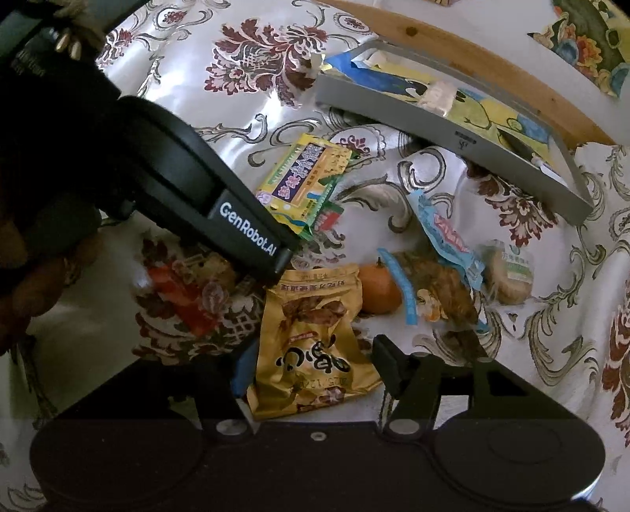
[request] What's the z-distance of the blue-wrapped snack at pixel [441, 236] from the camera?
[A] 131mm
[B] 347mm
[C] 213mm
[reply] C
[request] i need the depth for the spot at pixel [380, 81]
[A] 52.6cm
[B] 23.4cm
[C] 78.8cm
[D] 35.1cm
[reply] D
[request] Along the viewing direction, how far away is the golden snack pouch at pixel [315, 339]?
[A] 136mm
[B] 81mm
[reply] A
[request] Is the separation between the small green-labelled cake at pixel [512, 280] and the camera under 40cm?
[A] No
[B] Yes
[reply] B
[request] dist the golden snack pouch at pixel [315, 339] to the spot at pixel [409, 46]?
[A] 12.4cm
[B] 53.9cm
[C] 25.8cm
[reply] B
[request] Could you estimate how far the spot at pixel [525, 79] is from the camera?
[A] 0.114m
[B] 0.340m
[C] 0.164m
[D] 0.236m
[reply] B
